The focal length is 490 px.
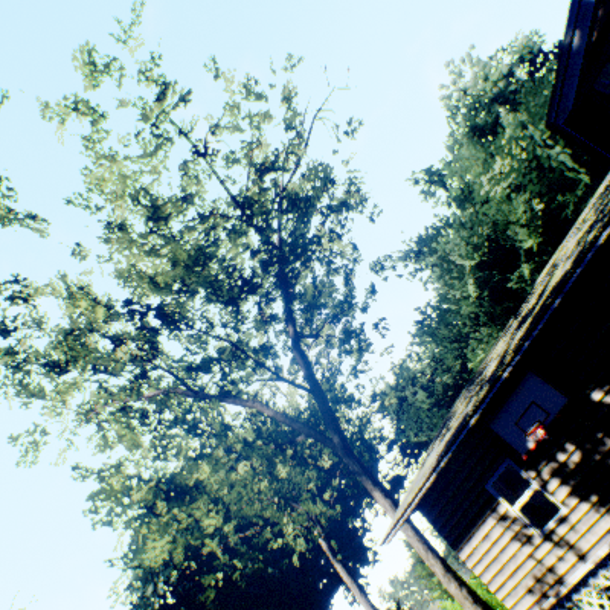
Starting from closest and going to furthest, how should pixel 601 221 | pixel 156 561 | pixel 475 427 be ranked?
1. pixel 601 221
2. pixel 475 427
3. pixel 156 561

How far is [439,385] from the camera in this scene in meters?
53.4

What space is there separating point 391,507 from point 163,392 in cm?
1024

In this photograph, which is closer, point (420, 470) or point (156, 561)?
point (420, 470)

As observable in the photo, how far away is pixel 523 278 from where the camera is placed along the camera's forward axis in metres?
29.9

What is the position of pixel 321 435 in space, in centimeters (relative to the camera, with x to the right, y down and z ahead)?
(63, 512, 1890)

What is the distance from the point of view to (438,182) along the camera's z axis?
134 feet

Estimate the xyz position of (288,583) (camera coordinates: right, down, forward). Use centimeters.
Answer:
(-137, 2389, 4107)

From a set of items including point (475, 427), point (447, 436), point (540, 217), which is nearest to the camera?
point (475, 427)

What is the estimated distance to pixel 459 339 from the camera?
33612 millimetres

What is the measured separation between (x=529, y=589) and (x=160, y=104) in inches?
692

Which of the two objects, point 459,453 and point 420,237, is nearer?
point 459,453

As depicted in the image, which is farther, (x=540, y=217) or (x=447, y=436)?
(x=540, y=217)

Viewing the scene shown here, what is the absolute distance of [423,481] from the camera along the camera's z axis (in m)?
11.5

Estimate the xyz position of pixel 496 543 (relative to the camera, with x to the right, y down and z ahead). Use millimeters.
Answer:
(4639, 5798, 11469)

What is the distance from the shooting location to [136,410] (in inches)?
887

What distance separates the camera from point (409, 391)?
186 ft

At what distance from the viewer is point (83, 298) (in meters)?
16.4

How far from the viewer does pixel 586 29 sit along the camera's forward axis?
4834 millimetres

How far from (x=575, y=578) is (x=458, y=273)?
2406cm

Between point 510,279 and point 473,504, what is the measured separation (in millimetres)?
21207

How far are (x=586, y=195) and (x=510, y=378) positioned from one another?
74.7 feet

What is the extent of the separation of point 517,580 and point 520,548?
2.69ft
